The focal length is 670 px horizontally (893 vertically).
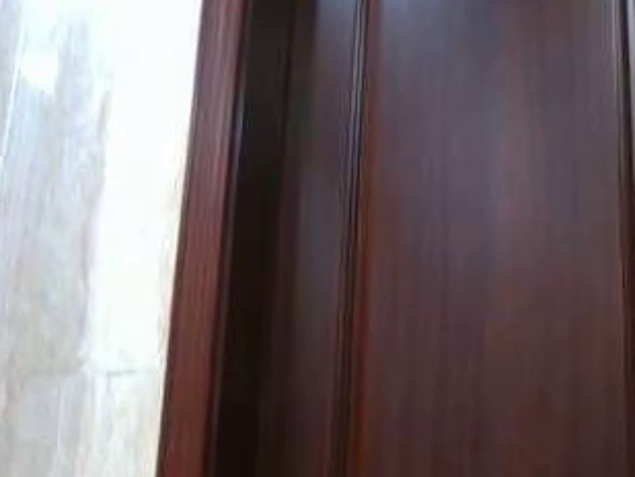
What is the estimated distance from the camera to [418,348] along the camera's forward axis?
0.93 m

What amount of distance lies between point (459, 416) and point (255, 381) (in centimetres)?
30.5

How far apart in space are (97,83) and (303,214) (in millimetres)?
389

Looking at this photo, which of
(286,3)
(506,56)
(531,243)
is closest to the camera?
(531,243)

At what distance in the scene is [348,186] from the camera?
104.6cm

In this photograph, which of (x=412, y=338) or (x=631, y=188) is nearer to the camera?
(x=631, y=188)

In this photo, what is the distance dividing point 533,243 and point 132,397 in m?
0.59

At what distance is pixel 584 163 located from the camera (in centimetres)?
87.6

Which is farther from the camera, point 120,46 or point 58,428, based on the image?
point 120,46

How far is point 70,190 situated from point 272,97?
0.34 meters

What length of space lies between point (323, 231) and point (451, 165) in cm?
21.0

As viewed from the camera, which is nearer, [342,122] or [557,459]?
[557,459]

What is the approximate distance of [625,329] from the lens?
0.79m

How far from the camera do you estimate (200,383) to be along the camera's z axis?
931 millimetres

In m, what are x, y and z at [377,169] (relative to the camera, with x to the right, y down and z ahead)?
(0.095, -0.078, 1.032)

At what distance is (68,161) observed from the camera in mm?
1191

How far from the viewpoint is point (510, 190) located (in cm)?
92.0

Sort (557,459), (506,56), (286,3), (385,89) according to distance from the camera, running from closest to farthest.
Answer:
(557,459)
(506,56)
(385,89)
(286,3)

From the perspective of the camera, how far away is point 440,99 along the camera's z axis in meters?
1.01

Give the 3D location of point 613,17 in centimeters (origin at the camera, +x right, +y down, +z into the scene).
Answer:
(41.8, -23.9, 90.8)

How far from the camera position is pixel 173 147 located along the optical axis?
1.10m

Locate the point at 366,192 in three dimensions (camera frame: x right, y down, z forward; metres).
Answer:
(0.079, -0.052, 1.030)

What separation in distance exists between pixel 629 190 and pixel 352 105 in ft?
1.45
